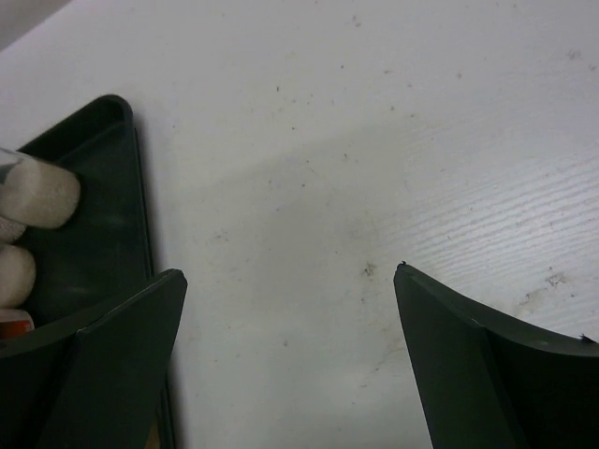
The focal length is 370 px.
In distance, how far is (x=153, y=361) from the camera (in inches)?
4.57

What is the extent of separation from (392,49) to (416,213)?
0.402 feet

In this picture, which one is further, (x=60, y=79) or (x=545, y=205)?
(x=60, y=79)

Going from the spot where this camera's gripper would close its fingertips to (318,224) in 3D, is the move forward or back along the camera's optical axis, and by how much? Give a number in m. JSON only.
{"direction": "forward", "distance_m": 0.098}

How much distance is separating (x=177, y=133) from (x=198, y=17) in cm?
12.2

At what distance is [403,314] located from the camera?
138 mm

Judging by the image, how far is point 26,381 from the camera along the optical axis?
0.212 ft

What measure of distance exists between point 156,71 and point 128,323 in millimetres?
321

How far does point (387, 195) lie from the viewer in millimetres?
233

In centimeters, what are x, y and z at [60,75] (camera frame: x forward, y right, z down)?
(42.0, -27.8, -17.6)

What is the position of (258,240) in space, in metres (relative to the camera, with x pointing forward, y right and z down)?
(0.262, -0.030, 0.009)

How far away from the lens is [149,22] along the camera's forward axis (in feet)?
1.238

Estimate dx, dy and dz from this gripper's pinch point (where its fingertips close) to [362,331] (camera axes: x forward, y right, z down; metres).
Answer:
(0.070, 0.042, 0.042)

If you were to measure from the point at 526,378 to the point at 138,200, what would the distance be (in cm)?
29.6

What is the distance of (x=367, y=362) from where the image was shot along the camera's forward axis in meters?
0.213

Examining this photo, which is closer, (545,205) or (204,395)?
(545,205)

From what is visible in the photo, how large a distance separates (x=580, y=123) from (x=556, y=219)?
57 mm

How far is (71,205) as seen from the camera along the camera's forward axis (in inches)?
13.34

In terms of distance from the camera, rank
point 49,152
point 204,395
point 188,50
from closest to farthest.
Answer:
1. point 204,395
2. point 188,50
3. point 49,152

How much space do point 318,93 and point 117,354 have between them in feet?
0.756

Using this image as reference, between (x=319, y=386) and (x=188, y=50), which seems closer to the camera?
(x=319, y=386)

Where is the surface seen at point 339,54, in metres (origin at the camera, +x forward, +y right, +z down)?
(0.274, 0.029, -0.130)

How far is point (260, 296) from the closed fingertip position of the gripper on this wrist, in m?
0.108

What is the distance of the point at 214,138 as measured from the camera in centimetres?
30.2

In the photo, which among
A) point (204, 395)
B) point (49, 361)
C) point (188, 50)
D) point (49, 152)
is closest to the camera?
point (49, 361)

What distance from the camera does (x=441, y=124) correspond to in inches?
9.08

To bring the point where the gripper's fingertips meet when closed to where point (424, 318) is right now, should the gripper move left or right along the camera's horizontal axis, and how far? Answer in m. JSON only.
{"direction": "right", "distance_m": 0.043}
